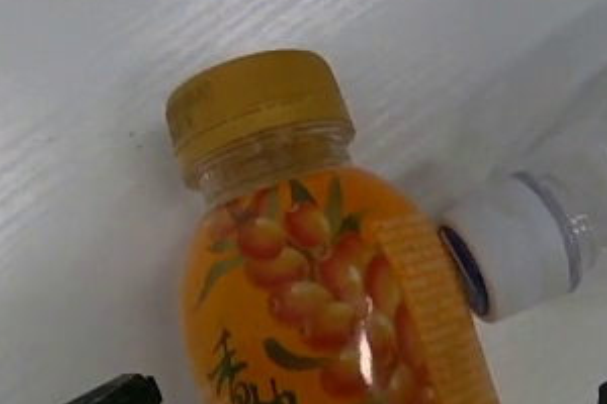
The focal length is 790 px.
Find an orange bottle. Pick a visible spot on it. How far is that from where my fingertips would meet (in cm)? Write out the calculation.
Where the fingertips would meet: pixel (379, 390), depth: about 14.9 cm
Orange bottle: pixel (334, 352), depth: about 14.8 cm
Forward = object depth - fingertip depth = 14.8 - 14.9 = -0.1 cm
Right of the fingertips: about -0.8 cm
Down from the fingertips: about -0.7 cm
Distance = sqrt(forward^2 + right^2 + down^2) = sqrt((-0.1)^2 + (-0.8)^2 + (-0.7)^2) = 1.1 cm
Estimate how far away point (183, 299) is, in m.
0.162
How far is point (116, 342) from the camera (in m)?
0.197
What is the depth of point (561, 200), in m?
0.183
